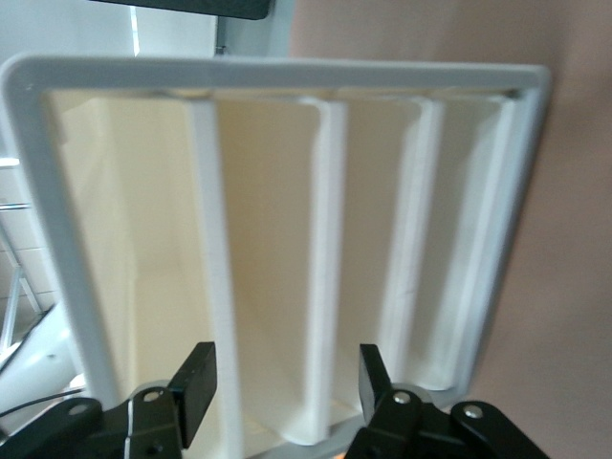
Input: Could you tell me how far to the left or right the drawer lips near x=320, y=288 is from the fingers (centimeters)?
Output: 1.8 right
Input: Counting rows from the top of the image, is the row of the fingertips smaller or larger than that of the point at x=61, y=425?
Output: smaller
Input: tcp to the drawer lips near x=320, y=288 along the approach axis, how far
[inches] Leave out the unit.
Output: 2.8
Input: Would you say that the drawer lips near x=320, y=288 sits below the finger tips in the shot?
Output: no
